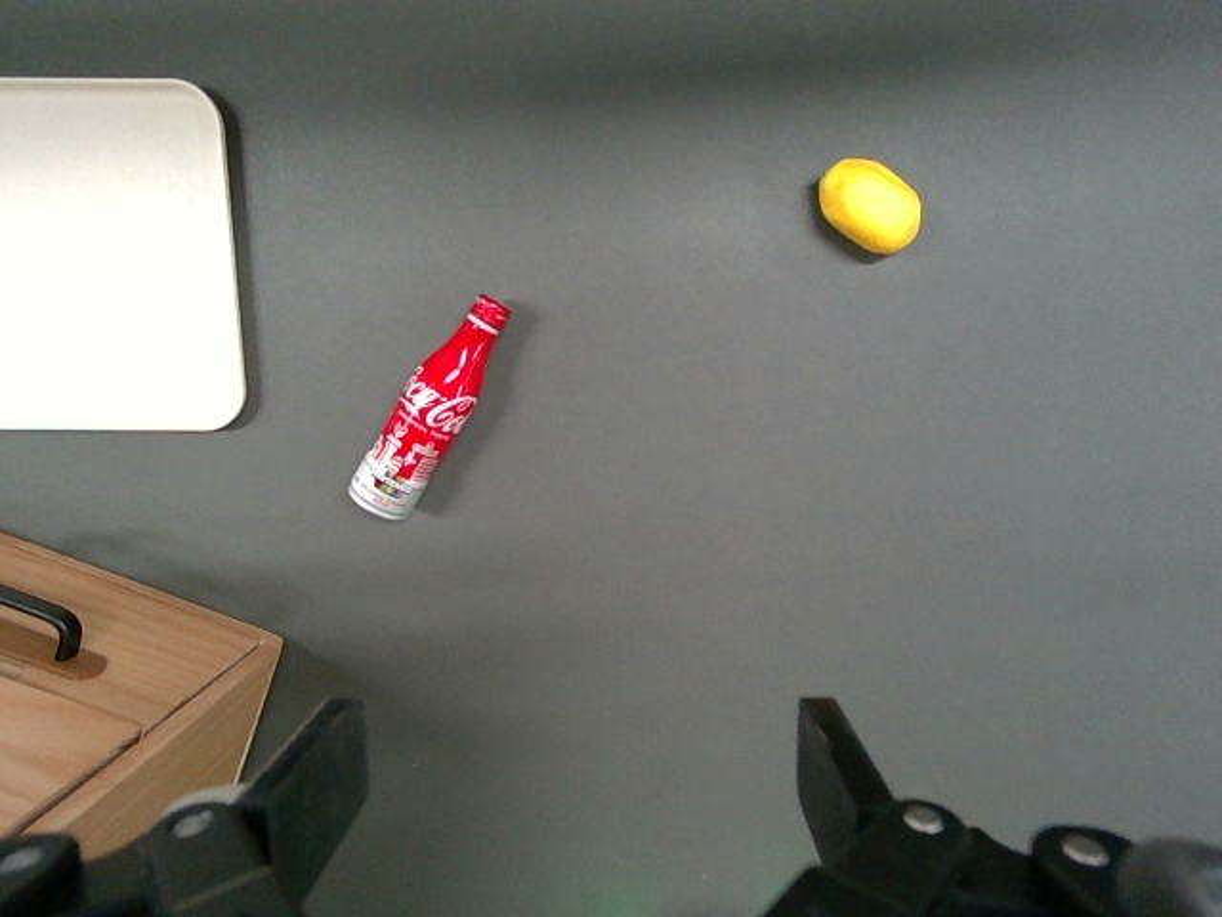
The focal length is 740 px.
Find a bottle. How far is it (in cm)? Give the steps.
Position in the image: (428, 413)
Edges: (370, 512), (497, 301)
Size in the image = sqrt((497 - 370)^2 + (512 - 301)^2) = 246 px
Physical size ≈ 19.0 cm
Depth = focal length * physical size / size in the image = 740 * 19.0 / 246 = 57.2 cm
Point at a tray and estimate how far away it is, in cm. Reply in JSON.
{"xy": [104, 251], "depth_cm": 58.3}
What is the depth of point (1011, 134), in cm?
56.9
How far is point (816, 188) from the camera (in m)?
0.575
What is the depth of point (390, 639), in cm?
63.3
